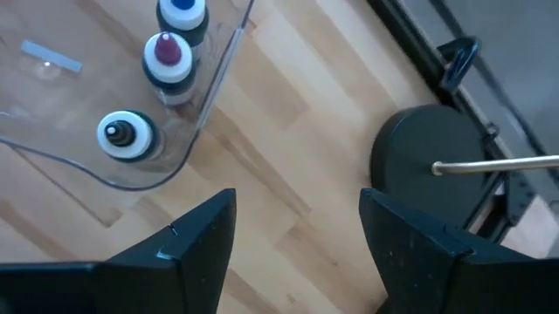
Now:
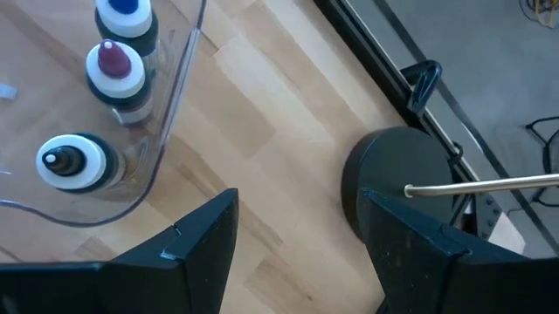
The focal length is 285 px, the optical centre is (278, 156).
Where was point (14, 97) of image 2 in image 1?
[79, 70]
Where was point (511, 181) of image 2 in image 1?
[547, 159]
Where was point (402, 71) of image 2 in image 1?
[438, 48]
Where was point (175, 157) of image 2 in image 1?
[216, 128]
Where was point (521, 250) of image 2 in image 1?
[552, 237]
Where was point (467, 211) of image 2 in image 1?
[498, 192]
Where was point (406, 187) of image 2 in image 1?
[435, 164]
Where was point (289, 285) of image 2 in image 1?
[316, 251]
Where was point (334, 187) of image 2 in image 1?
[363, 162]
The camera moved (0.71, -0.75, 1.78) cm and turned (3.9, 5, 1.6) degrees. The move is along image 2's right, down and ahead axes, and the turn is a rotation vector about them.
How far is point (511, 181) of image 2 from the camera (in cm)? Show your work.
Same point in image 1: (547, 159)
Lens distortion: small
Corrected for the turn = (547, 159) rotated by (-3.9, -5, -1.6) degrees = (504, 171)
Shift in y = 171 - 181 = -10 px
Pixels from centre = 171 - 156 = 15 px
Depth = (focal length * move down - pixels from centre * move ahead) / shift = (285 * (-0.75) - 15 * 1.78) / (-10) = (-213.75 - 26.7) / (-10) = -240.45 / (-10) = 24.0 cm
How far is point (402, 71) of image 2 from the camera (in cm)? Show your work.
Same point in image 1: (438, 48)
Lens distortion: small
Corrected for the turn = (438, 48) rotated by (-3.9, -5, -1.6) degrees = (401, 70)
Shift in x = 401 - 402 = -1 px, too small to triangulate
Depth ≈ 38.8 cm
